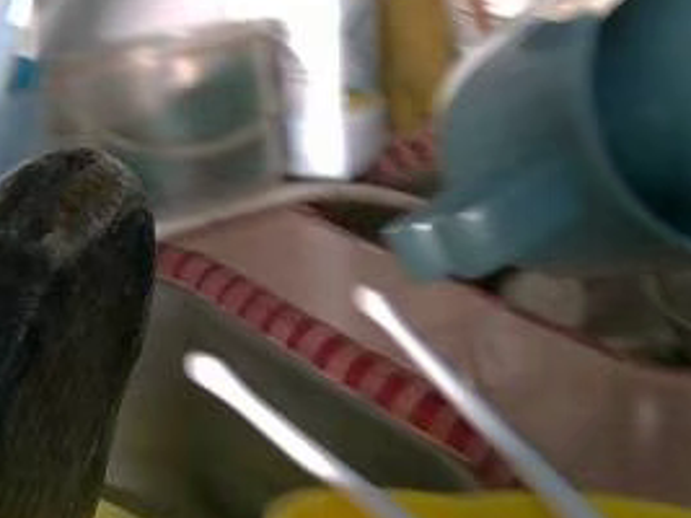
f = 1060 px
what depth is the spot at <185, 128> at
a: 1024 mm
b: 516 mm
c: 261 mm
b
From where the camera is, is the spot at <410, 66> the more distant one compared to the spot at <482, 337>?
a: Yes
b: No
a
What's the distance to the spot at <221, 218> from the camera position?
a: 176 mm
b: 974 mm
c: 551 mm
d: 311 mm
c
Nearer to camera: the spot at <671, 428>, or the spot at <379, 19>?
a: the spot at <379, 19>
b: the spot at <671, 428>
b
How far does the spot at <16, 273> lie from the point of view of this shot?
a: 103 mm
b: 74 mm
b
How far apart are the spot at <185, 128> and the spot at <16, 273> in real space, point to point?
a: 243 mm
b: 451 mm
b
